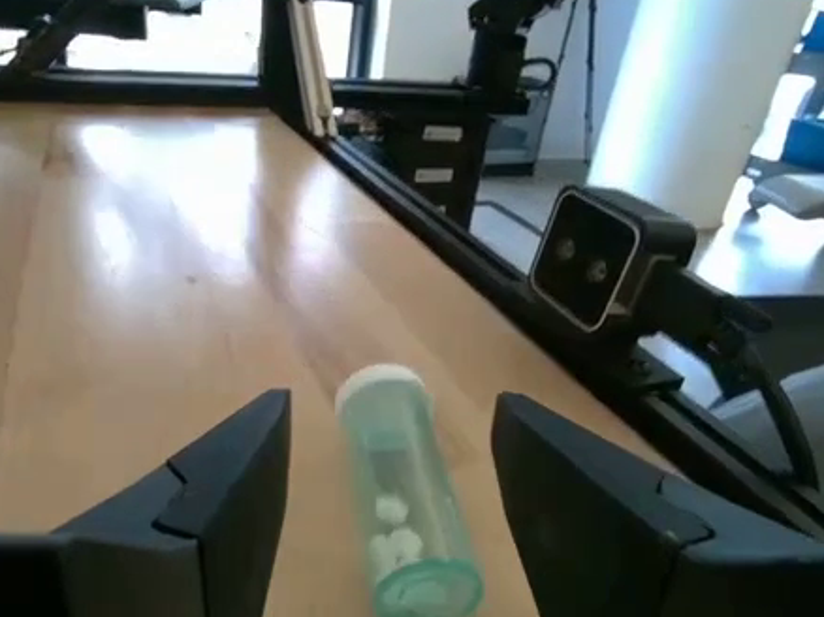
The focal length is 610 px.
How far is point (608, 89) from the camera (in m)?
3.834
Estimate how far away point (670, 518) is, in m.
0.062
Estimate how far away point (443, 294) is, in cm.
26.9
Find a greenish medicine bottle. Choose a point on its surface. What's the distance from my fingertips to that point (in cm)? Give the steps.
Where the fingertips would meet: pixel (396, 422), depth ≈ 11.0 cm
Greenish medicine bottle: pixel (424, 576), depth ≈ 12.4 cm
Forward = object depth - fingertip depth = 12.4 - 11.0 = 1.4 cm
Right of the fingertips ≈ 0.7 cm
Down from the fingertips ≈ 3.4 cm
Total distance = √(forward² + right² + down²) = √(1.4² + 0.7² + 3.4²) = 3.7 cm
